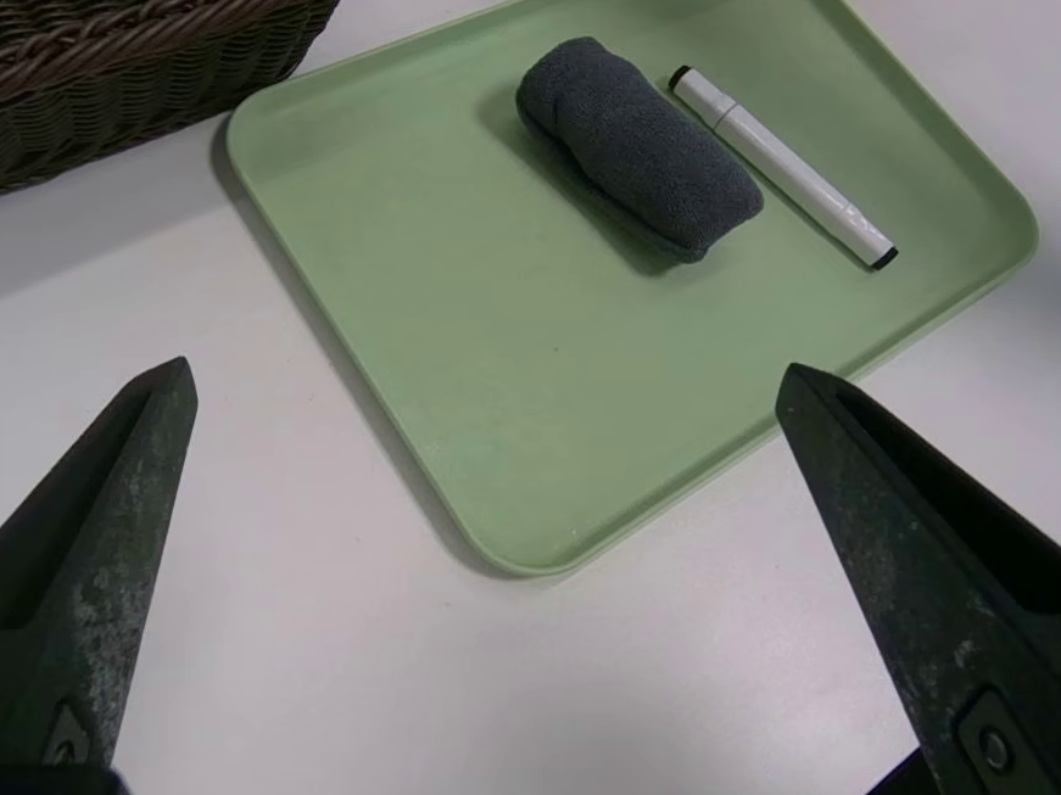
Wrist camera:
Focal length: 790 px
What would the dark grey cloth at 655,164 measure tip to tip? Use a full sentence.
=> In real life, the dark grey cloth at 655,164 is about 12.0 centimeters long.
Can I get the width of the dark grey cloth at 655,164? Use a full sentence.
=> A gripper closing on the dark grey cloth at 655,164 needs an opening of about 5.4 centimeters.
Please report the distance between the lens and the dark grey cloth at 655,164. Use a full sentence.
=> The distance between the lens and the dark grey cloth at 655,164 is 36.0 centimeters.
